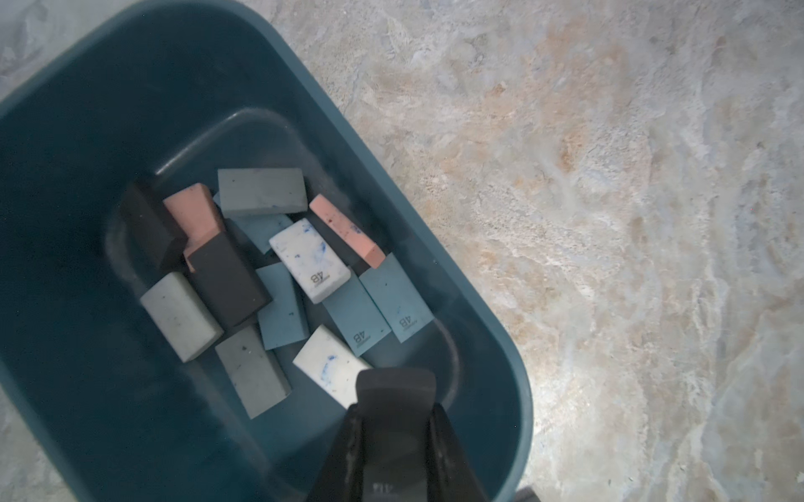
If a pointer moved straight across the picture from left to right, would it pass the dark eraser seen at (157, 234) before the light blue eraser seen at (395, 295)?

Yes

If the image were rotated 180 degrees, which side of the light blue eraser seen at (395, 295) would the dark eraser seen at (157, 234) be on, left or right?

Right

